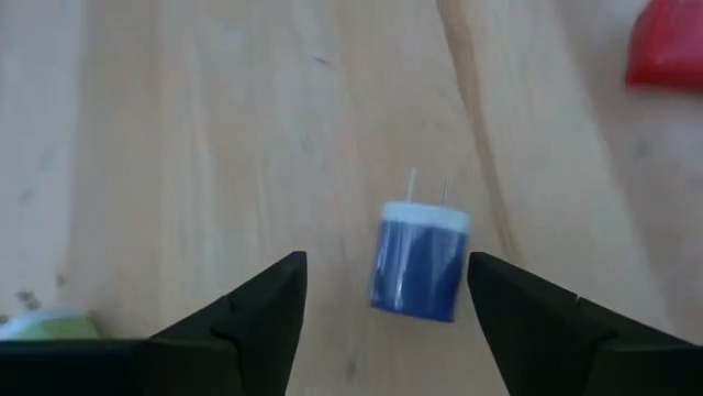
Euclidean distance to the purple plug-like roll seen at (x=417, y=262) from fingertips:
9 mm
